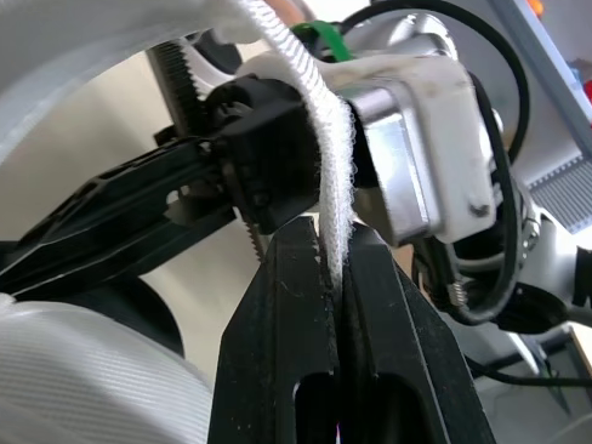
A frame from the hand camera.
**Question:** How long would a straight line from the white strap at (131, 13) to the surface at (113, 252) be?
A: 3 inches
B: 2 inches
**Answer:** A

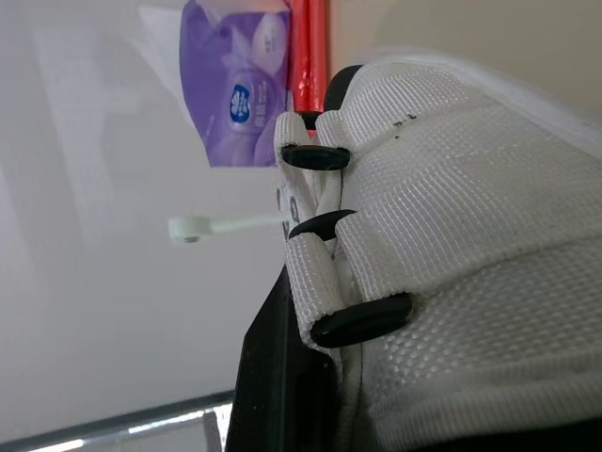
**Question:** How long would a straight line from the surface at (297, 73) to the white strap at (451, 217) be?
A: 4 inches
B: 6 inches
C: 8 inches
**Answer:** C

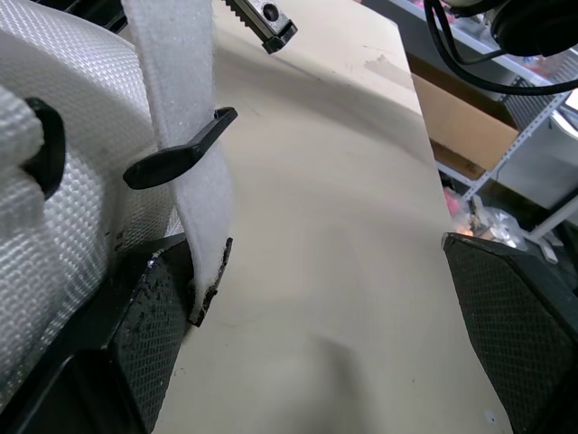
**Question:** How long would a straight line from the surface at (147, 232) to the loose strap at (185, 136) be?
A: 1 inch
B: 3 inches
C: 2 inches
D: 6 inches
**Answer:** A

